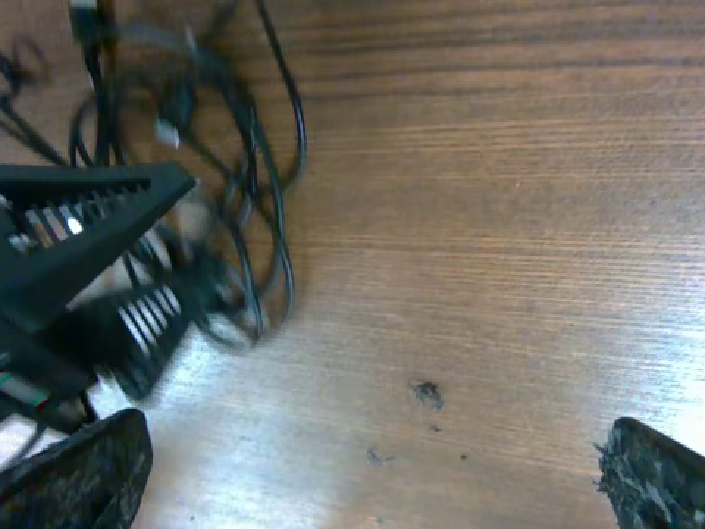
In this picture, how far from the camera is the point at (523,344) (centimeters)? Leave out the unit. 22
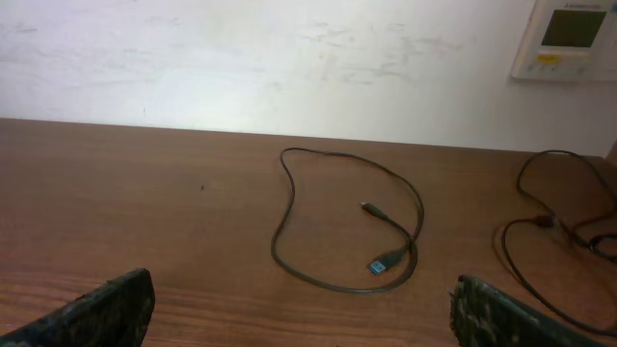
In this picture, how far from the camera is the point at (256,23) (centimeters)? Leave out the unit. 53
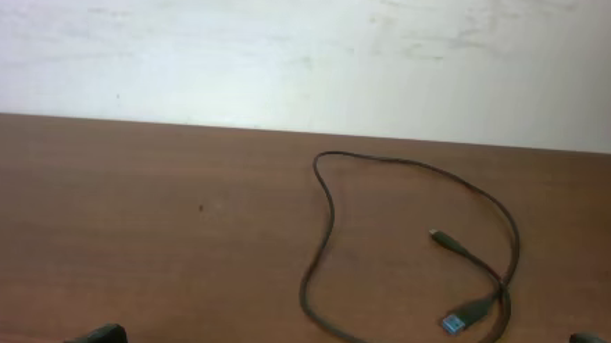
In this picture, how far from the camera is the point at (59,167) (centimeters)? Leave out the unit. 54
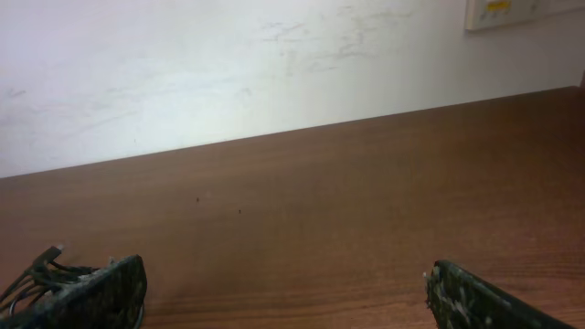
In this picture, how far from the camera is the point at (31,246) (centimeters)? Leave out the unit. 43
